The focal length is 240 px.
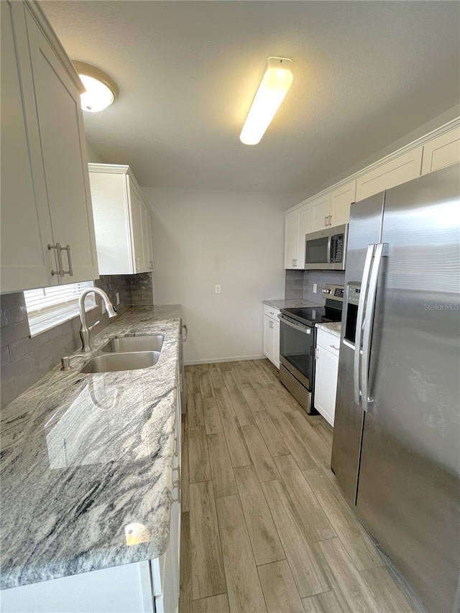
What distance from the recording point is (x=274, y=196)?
349 centimetres

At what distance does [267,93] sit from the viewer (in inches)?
53.1

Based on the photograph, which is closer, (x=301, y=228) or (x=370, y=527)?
(x=370, y=527)

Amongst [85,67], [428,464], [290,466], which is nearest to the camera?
[428,464]

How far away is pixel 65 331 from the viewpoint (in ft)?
4.75

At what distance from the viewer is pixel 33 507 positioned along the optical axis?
55 cm

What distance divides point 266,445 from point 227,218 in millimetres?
2837

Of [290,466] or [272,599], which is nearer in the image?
[272,599]

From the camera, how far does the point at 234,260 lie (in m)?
3.52

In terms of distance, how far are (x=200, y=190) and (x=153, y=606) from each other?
11.7 feet

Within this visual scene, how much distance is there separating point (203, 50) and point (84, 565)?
1927 mm

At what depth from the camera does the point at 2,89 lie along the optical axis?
2.11 feet

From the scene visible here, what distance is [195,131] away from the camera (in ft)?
6.22

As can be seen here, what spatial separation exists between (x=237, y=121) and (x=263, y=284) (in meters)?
2.20

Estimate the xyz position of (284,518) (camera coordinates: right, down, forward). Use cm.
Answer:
(32, 126, 141)

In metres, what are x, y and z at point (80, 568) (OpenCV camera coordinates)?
(-0.28, 0.50, 0.45)

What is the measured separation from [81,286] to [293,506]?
2.20 m

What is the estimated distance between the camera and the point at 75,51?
3.82 ft

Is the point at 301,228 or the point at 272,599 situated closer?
the point at 272,599

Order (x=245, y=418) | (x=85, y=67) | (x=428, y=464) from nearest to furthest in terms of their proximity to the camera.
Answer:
(x=428, y=464)
(x=85, y=67)
(x=245, y=418)

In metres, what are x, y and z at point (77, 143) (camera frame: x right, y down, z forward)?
(-0.72, -0.77, 1.12)

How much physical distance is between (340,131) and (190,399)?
290cm

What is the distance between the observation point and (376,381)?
3.92 feet
